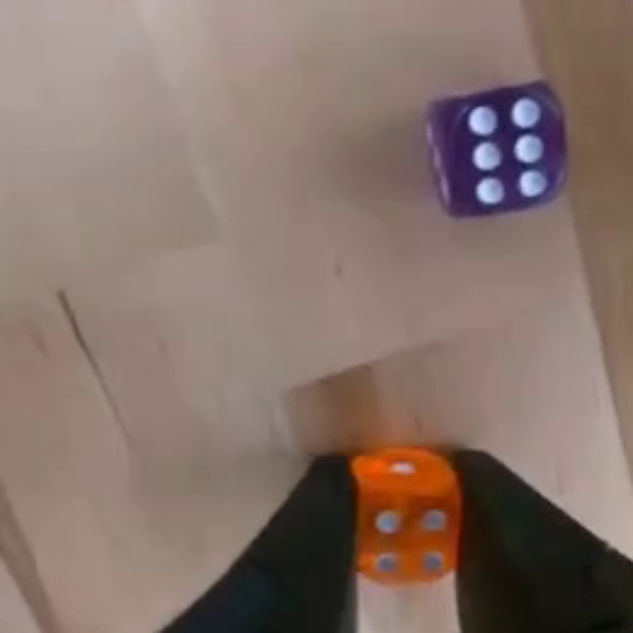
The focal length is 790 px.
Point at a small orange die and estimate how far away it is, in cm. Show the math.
Location: (408, 481)
Endpoints: (406, 449), (406, 583)
Size in pixels = 583 - 449 = 134 px
Actual size ≈ 1.8 cm
Depth = focal length × actual size / size in pixels = 790 × 1.8 / 134 = 10.6 cm
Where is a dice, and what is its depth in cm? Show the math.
Location: (493, 129)
Endpoints: (432, 163), (563, 139)
Size in pixels = √((563 - 432)² + (163 - 139)²) = 133 px
Actual size ≈ 1.6 cm
Depth = focal length × actual size / size in pixels = 790 × 1.6 / 133 = 9.5 cm
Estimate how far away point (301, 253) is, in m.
0.105
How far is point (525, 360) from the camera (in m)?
0.111
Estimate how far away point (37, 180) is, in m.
0.101
